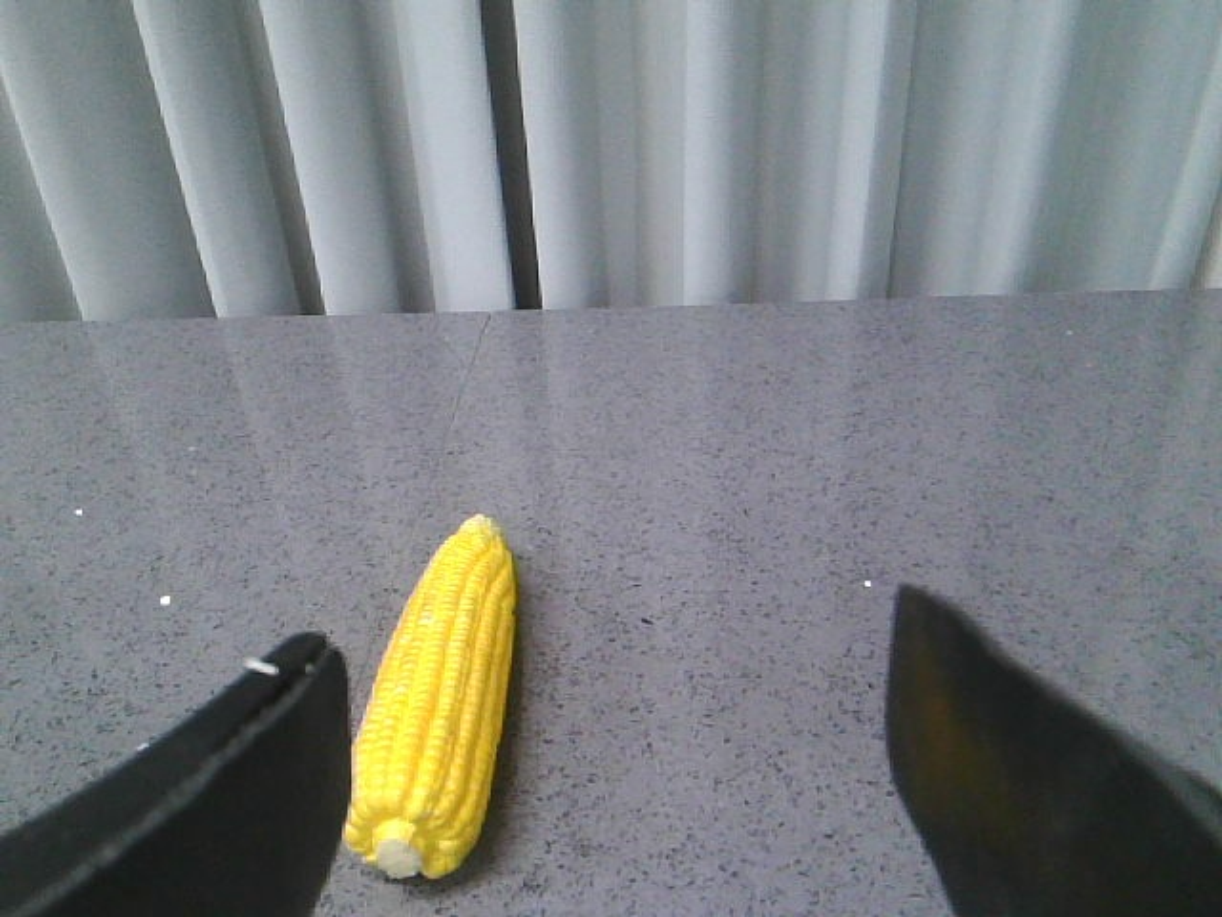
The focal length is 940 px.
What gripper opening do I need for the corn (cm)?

4.8

